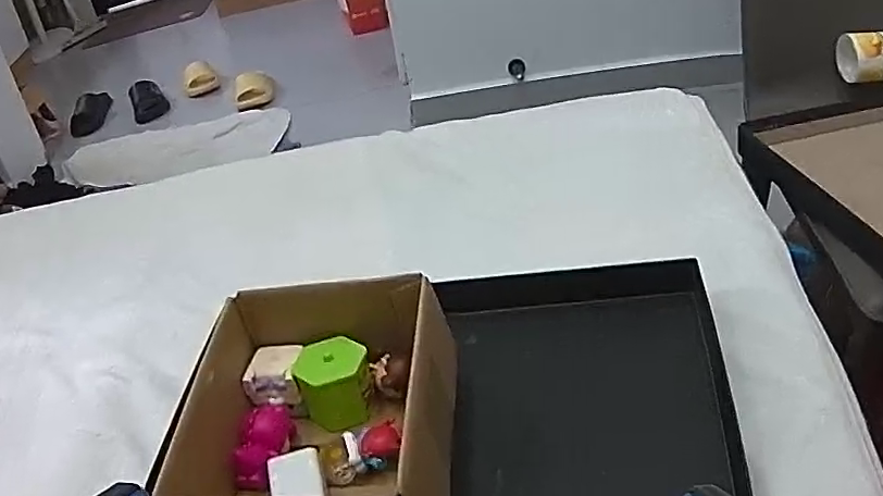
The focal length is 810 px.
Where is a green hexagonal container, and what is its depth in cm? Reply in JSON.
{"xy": [333, 381], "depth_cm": 53.7}
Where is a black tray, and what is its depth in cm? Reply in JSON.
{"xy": [597, 449], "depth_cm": 51.6}
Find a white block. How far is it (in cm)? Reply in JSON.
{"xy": [295, 476], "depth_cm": 50.5}
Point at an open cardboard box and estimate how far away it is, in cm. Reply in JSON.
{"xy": [428, 406], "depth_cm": 48.4}
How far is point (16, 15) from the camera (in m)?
2.863
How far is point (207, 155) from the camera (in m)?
1.902
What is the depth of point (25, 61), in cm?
284.7
